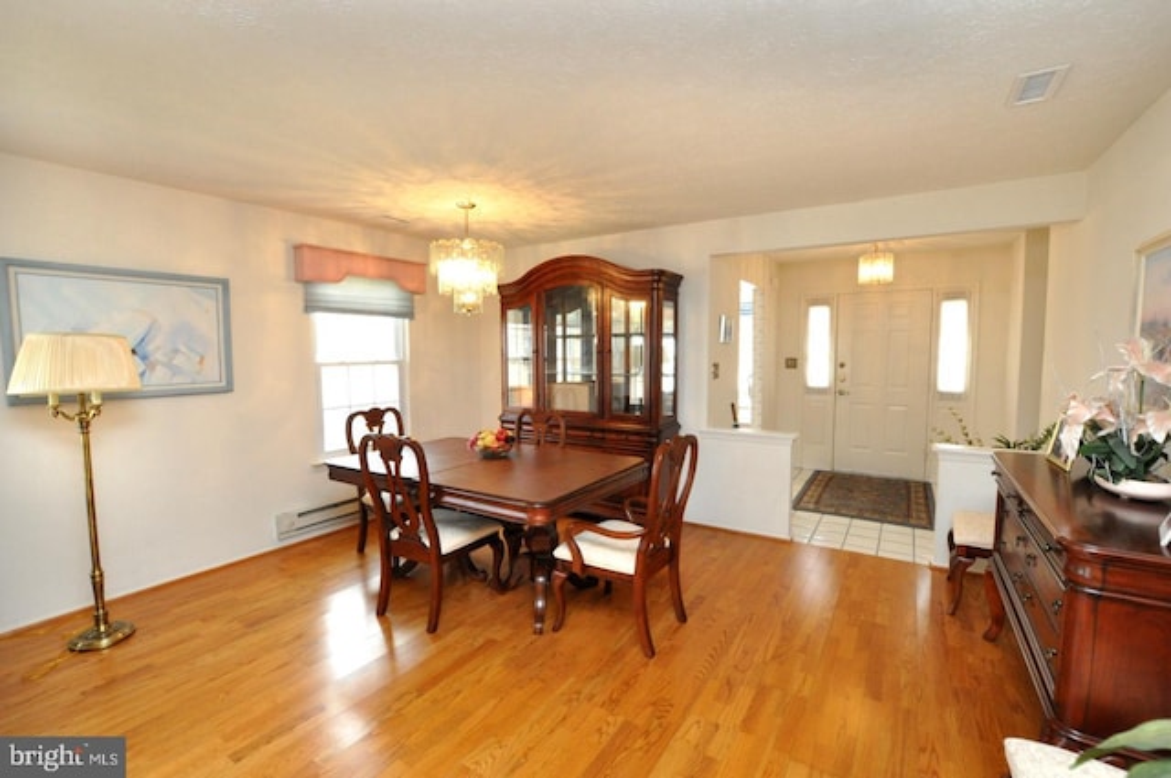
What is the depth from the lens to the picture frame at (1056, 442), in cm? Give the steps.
Edges: (1061, 417), (1061, 470)
True size across the view ~ 16.6 cm
Apparent size = 470 - 417 = 53 px
Focal length ~ 550 px
Depth = focal length * true size / apparent size = 550 * 16.6 / 53 = 172.3 cm
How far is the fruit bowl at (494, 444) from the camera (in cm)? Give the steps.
Edges: (468, 442), (515, 442)
True size across the view ~ 27.3 cm
Apparent size = 515 - 468 = 47 px
Depth = focal length * true size / apparent size = 550 * 27.3 / 47 = 319.5 cm
